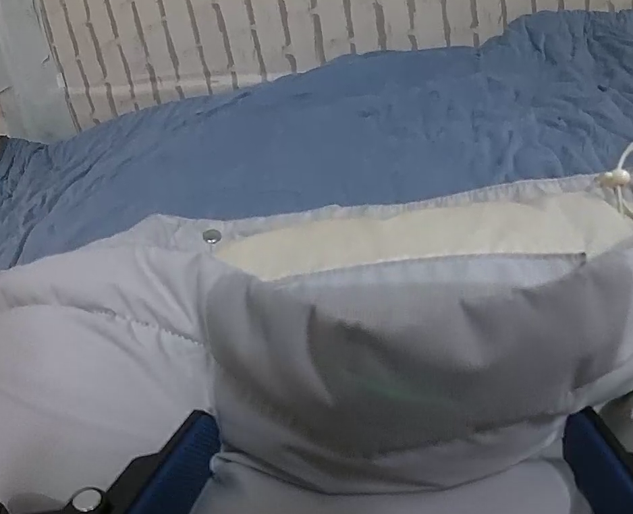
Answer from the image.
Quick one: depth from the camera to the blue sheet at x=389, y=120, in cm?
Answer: Approximately 64.3 centimeters
